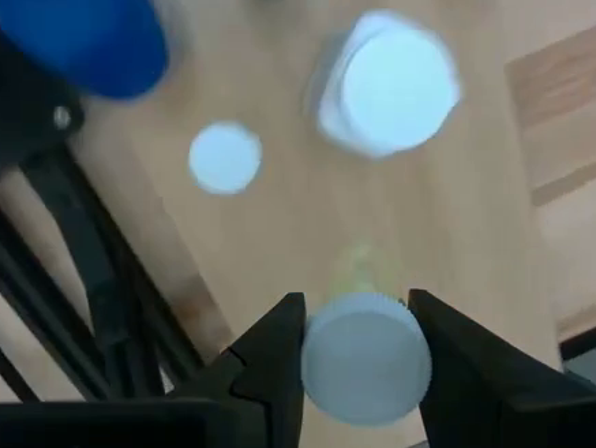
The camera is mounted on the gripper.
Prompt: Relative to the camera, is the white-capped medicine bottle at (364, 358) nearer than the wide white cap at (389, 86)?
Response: yes

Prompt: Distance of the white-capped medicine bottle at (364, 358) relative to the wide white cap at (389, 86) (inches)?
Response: 3.7 inches

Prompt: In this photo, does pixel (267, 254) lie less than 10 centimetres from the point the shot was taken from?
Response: no

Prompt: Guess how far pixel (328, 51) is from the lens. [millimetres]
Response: 219 millimetres

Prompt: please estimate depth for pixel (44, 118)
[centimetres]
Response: 23.1 centimetres

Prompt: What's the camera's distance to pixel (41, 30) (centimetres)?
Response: 11.9 centimetres

